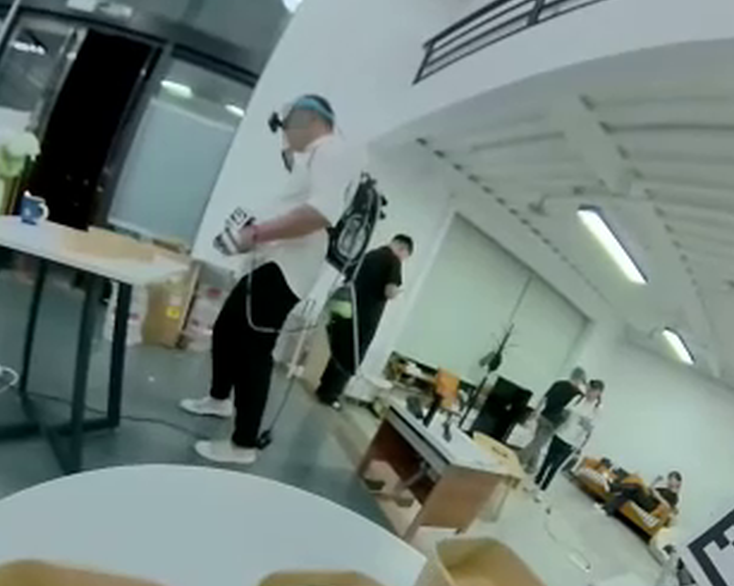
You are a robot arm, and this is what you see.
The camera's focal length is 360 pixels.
please estimate depth for pixel [563, 513]
(in m) Number only.

3.48

How far does pixel [383, 276] sit from pixel [520, 398] (m)? Number only.

3.14

Between pixel [572, 580] and pixel [520, 398], which is further from where the shot was taken?

pixel [520, 398]

How far away from the viewer does pixel [115, 178] sit (m)? Number only.

3.02

